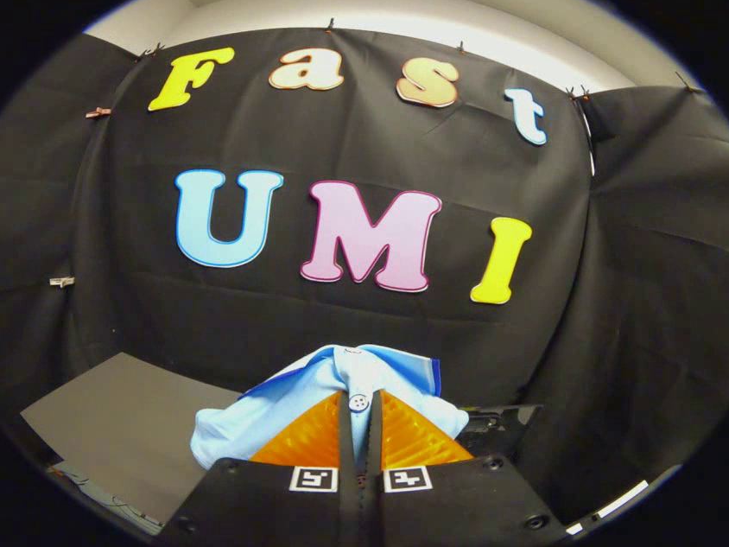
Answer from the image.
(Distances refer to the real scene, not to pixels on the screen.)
Query: how far pixel (x=542, y=206) from pixel (x=170, y=264)
Result: 118 cm
Query: Is pixel (x=269, y=182) nearer the camera than pixel (x=580, y=247), or is it the reverse?
Result: Pixel (x=269, y=182)
Query: Compute the norm of the vector from pixel (x=594, y=229) to pixel (x=322, y=196).
Result: 94 cm
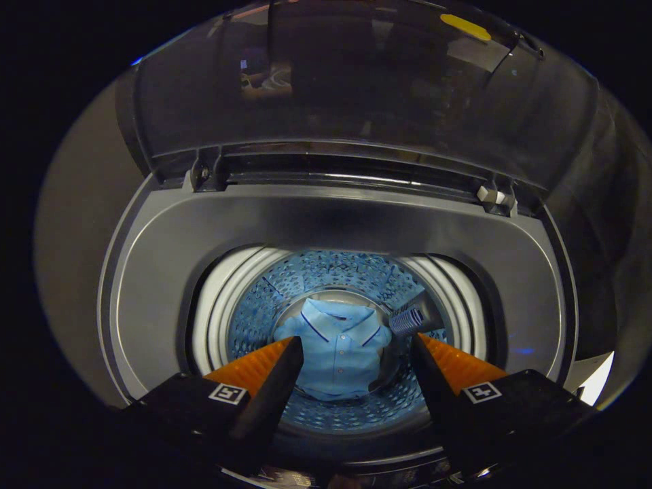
Query: how far pixel (x=234, y=368) from pixel (x=261, y=392)
Result: 3 cm
Query: Is pixel (x=261, y=392) nearer the camera than pixel (x=250, y=363), or is it the reverse?
Result: Pixel (x=261, y=392)
Query: Compute the norm of the vector from pixel (x=250, y=363) to pixel (x=510, y=378).
Result: 13 cm
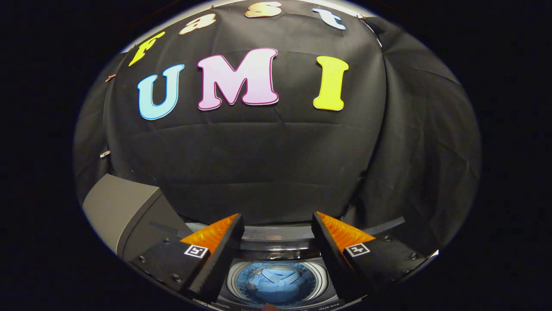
Query: how far pixel (x=356, y=113) from pixel (x=374, y=143)
Result: 21 cm
Query: Is pixel (x=281, y=99) nearer the camera than pixel (x=374, y=143), or is it the reverse?
Result: Pixel (x=281, y=99)
Query: Compute the norm of the vector from pixel (x=298, y=95) to pixel (x=299, y=171).
Result: 37 cm
